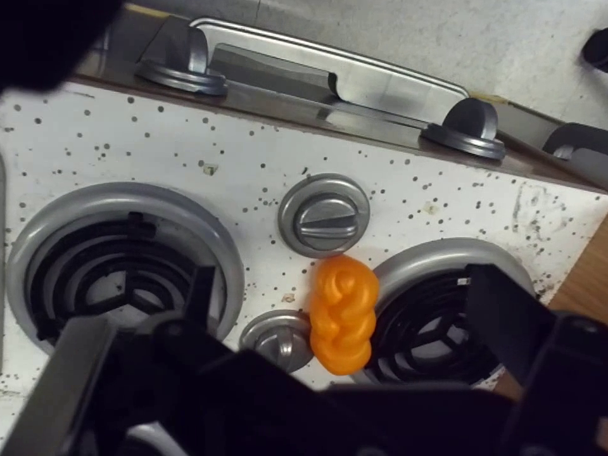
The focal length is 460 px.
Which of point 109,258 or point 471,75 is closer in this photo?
point 109,258

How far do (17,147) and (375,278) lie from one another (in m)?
0.199

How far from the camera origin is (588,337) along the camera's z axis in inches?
4.36

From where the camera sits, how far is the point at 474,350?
0.313 meters

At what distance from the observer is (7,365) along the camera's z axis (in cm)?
27.7

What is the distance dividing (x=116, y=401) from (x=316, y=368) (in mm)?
241

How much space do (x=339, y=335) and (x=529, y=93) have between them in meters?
0.730

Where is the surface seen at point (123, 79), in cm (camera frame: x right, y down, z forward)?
(-8.9, -7.3, 22.3)

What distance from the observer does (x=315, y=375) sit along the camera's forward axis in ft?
1.050

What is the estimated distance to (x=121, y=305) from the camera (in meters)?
0.260

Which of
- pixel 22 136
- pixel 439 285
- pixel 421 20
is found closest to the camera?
pixel 22 136

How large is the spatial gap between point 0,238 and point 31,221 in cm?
2.0

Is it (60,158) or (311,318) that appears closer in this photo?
(60,158)

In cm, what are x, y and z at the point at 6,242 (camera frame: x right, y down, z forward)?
(-16.1, 0.8, 23.9)

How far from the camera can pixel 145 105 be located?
220mm

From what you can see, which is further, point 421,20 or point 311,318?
point 421,20

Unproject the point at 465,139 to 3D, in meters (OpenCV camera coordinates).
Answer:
(0.090, -0.050, 0.268)

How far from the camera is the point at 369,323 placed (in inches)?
10.60

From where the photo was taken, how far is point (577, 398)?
8.5cm

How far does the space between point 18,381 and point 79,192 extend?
145mm

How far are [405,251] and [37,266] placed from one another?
0.683 feet

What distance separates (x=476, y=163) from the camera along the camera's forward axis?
265 mm

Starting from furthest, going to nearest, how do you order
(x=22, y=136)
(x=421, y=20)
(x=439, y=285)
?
(x=421, y=20) > (x=439, y=285) > (x=22, y=136)
